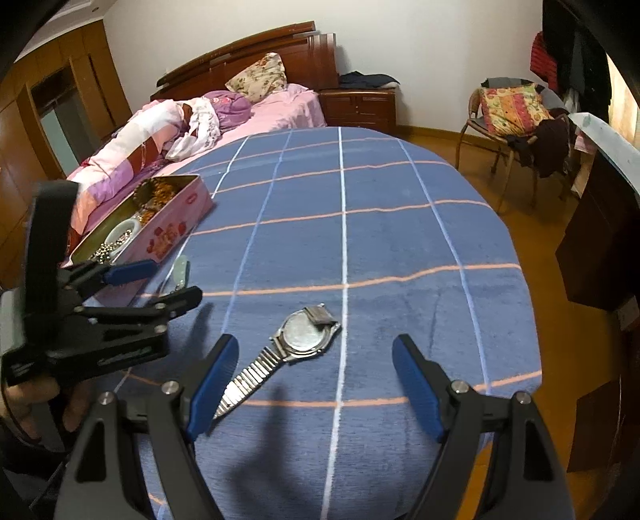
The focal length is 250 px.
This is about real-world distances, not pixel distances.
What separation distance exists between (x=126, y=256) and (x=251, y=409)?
0.202 m

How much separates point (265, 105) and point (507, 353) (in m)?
1.754

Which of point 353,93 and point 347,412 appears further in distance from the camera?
point 353,93

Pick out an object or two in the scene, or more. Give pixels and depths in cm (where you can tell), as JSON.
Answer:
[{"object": "pink bed", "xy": [293, 112], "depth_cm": 117.3}, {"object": "dark cabinet", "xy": [600, 240]}, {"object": "wooden floor", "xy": [560, 360]}, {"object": "silver wristwatch", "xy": [306, 338], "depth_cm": 15.8}, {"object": "box", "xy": [168, 236], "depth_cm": 25.3}]

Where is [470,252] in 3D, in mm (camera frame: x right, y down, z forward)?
(131, -18, 172)

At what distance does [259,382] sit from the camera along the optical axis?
146mm

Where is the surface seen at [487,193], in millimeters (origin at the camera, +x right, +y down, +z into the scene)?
(1042, -477, 1125)

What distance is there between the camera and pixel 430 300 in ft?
0.511

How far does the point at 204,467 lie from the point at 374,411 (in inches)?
4.46

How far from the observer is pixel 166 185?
12.67 inches

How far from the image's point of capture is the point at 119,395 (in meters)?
0.145

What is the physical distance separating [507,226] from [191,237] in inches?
53.41

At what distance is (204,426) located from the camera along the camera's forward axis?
0.065 m

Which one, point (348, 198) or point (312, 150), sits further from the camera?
point (312, 150)

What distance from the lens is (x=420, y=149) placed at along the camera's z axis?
11.68 inches

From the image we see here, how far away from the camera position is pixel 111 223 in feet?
0.931

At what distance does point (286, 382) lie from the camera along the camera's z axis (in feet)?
0.472
